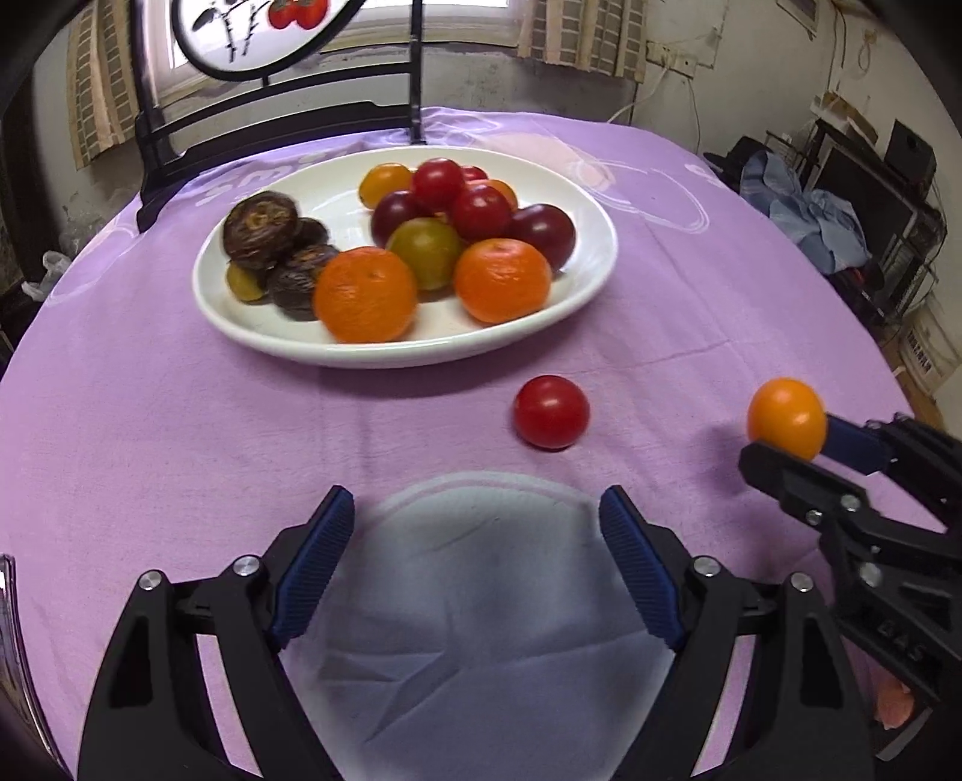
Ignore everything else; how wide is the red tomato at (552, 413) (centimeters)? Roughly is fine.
Something like 3 centimeters.
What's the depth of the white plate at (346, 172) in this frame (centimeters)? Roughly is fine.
The camera is 25 centimeters from the white plate at (346, 172).
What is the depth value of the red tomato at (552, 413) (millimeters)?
The camera is 133 millimeters from the red tomato at (552, 413).
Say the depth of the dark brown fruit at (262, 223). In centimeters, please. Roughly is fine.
14 centimeters or so.
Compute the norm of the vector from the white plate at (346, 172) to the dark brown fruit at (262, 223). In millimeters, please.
It's about 155 millimeters.
